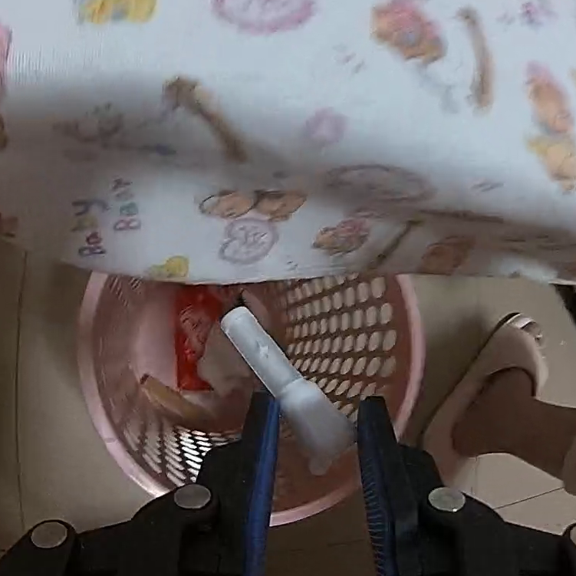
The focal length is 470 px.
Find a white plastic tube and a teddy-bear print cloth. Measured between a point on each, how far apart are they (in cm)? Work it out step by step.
White plastic tube: pixel (317, 424), depth ≈ 12.7 cm
Teddy-bear print cloth: pixel (185, 26), depth ≈ 8.8 cm
Gap in the image plane ≈ 9.9 cm
Depth gap = 12.7 − 8.8 = 3.9 cm
Straight-line distance = √(gap in the image plane² + depth gap²) = √(9.9² + 3.9²) = 10.6 cm
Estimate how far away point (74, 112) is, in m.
0.09
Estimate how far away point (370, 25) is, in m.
0.11
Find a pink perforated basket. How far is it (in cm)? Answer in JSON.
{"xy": [351, 334], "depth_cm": 41.3}
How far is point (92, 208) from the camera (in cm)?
13.8
